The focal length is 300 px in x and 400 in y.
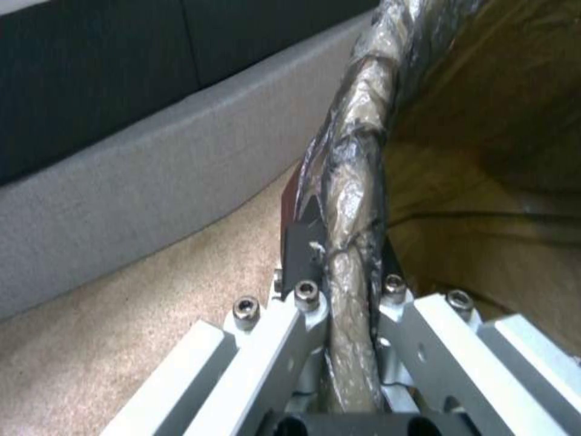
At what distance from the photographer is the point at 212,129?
1.560 ft

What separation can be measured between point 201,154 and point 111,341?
0.830 ft

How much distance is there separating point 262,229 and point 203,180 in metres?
0.130

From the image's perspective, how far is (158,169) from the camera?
1.483ft

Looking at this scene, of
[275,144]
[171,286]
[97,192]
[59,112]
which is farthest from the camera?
[275,144]

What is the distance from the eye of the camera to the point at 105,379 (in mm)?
402

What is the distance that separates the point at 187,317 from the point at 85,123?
0.246 meters

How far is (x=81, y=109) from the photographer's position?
1.193ft

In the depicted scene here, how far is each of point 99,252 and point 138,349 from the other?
0.140m

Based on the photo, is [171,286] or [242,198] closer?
[171,286]

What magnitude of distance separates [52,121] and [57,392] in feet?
0.888

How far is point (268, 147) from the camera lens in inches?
22.65

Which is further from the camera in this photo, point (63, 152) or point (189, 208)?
point (189, 208)

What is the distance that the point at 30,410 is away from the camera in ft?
1.259

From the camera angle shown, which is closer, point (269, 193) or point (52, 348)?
point (52, 348)

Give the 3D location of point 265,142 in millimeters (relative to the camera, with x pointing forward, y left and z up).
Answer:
(564, 47, 114)

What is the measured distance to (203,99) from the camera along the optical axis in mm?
461

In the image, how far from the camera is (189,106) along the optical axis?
45.1cm

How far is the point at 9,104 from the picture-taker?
0.316 meters

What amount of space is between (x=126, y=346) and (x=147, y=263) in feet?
0.392

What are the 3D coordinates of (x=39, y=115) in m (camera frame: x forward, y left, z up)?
(0.338, 0.294, 0.093)

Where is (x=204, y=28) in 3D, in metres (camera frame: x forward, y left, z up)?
(0.428, 0.125, 0.212)

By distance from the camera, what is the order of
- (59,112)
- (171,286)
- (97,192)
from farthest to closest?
(171,286) > (97,192) > (59,112)
